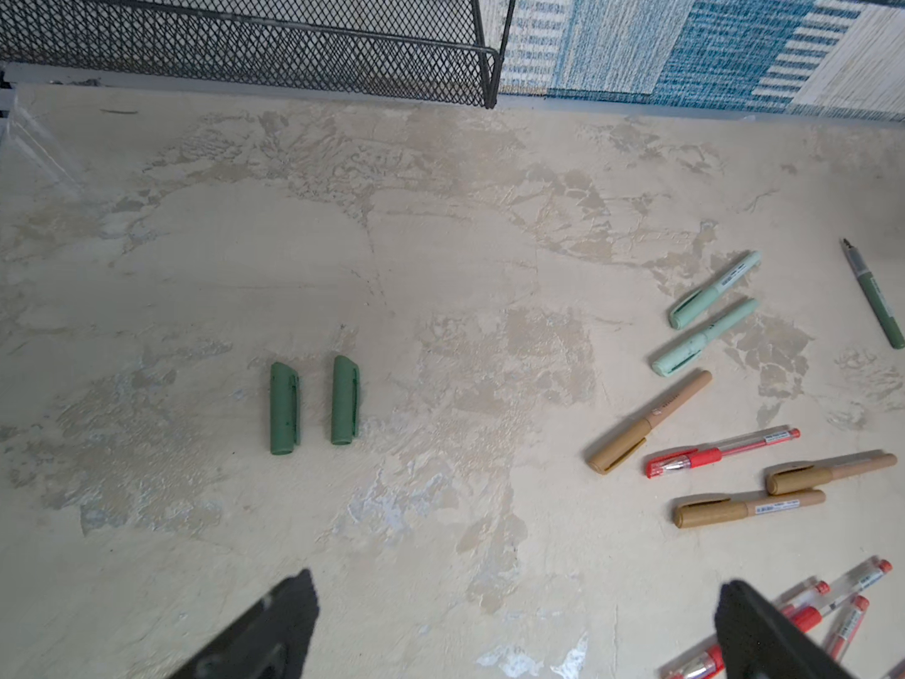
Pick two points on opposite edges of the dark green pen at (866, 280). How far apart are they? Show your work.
True size ≈ 12.2 cm
Endpoints: (845, 239), (901, 348)
Size in pixels = √((901 − 845)² + (348 − 239)²) = 123 px
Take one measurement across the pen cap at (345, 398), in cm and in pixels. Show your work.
True size ≈ 5.7 cm
Endpoints: (343, 444), (348, 357)
Size in pixels = √((348 − 343)² + (444 − 357)²) = 87 px
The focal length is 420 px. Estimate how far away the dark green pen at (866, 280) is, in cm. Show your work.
Distance from the camera = focal length × true size ÷ size in pixels = 420 × 12.2 ÷ 123 = 41.7 cm
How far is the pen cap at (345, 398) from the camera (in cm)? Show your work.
Distance from the camera = focal length × true size ÷ size in pixels = 420 × 5.7 ÷ 87 = 27.5 cm
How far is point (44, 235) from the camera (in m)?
0.295
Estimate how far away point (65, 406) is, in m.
0.262
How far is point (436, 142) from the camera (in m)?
0.399
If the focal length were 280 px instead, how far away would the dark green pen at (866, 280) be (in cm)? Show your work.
Distance from the camera = focal length × true size ÷ size in pixels = 280 × 12.2 ÷ 123 = 27.8 cm
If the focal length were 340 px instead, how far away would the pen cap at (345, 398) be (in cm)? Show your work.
Distance from the camera = focal length × true size ÷ size in pixels = 340 × 5.7 ÷ 87 = 22.3 cm
